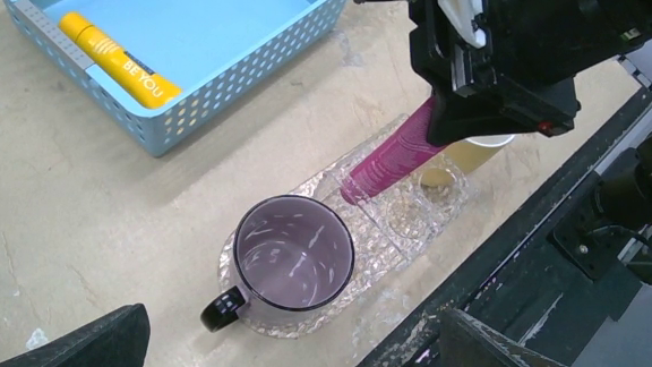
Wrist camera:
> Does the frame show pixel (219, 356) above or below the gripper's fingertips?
below
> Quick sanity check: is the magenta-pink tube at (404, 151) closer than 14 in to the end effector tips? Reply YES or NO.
YES
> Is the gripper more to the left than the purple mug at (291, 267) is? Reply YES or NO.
NO
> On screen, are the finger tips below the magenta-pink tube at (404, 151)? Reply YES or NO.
YES
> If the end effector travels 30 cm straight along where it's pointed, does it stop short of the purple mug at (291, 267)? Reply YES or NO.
NO
